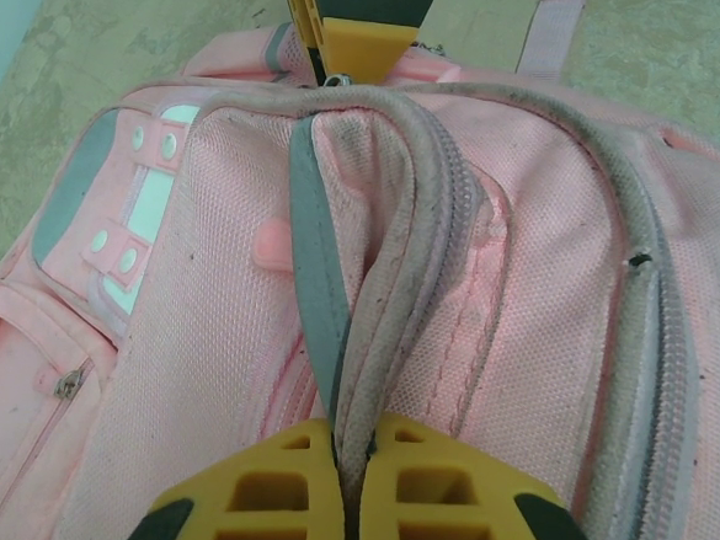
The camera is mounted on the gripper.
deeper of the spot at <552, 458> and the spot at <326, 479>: the spot at <552, 458>
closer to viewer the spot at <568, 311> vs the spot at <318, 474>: the spot at <318, 474>
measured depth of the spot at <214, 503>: 2.4 inches
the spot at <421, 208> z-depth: 3.5 inches
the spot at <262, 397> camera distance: 4.8 inches
